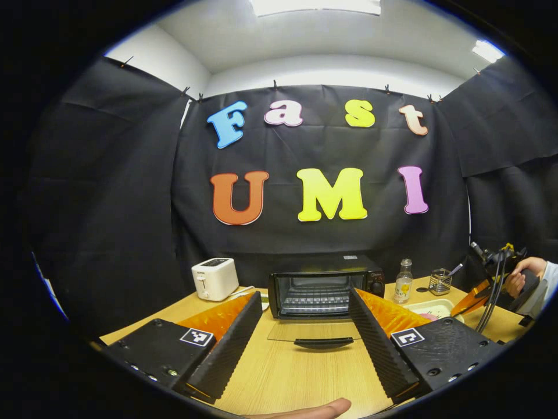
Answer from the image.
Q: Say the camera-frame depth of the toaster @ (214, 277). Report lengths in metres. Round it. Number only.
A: 0.61
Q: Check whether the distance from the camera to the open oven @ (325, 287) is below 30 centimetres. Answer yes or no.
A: No
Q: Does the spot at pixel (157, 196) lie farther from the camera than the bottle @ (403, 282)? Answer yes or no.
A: Yes
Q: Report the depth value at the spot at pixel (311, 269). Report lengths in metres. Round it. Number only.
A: 0.50
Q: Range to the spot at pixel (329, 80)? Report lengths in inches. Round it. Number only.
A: 38
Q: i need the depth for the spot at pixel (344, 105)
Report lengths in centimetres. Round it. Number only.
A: 90
